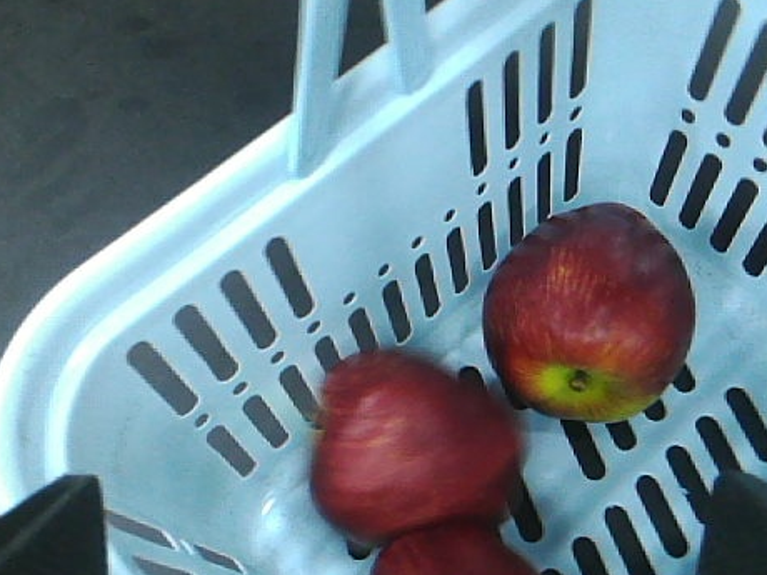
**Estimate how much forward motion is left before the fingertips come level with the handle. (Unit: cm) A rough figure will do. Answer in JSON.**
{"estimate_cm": 9}

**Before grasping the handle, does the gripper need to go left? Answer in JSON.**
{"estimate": true}

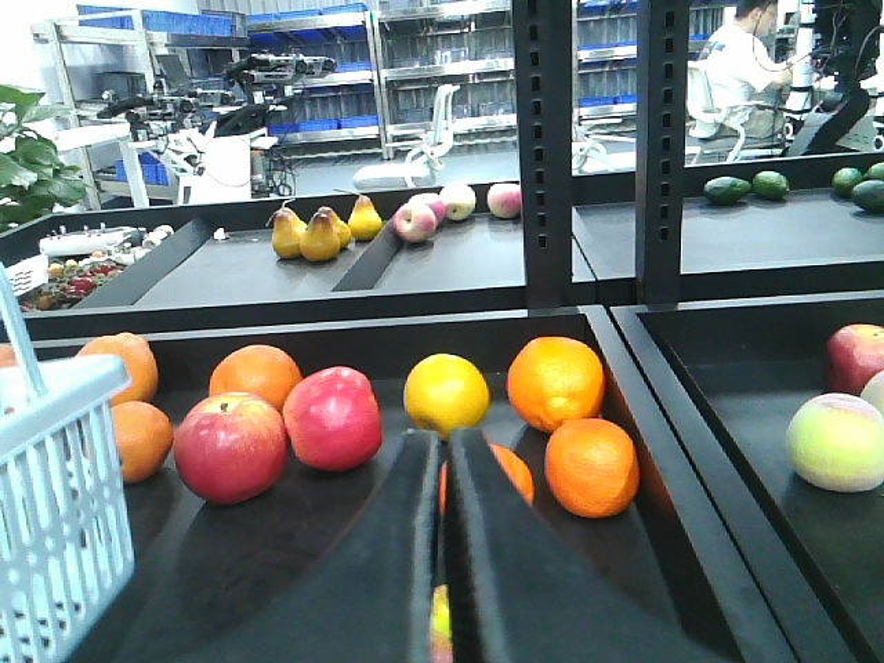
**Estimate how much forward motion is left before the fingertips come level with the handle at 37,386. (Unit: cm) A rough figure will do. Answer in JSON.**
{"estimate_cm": 25}

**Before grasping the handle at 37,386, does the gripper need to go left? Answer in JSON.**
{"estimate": true}

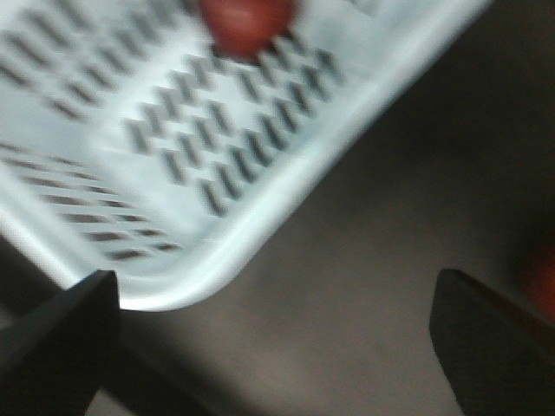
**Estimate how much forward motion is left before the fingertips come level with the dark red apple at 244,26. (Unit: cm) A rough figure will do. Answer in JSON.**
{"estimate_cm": 23}

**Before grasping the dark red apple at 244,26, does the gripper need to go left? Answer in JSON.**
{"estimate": true}

